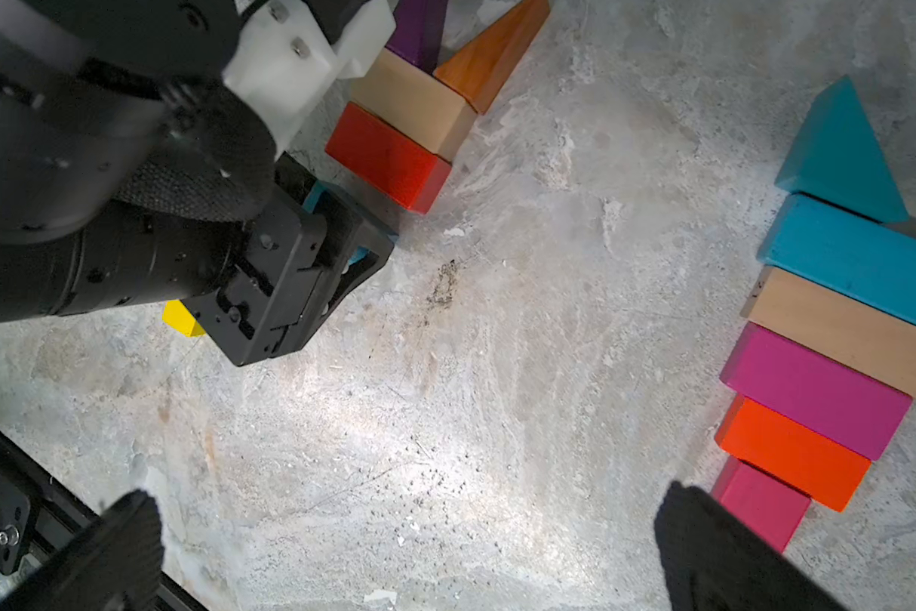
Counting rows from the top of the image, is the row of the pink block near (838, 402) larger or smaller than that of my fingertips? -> smaller
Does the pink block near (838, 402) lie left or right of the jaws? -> right
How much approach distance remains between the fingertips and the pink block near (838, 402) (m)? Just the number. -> 0.105
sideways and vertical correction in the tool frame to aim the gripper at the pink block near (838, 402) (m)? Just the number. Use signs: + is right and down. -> (0.180, 0.054)
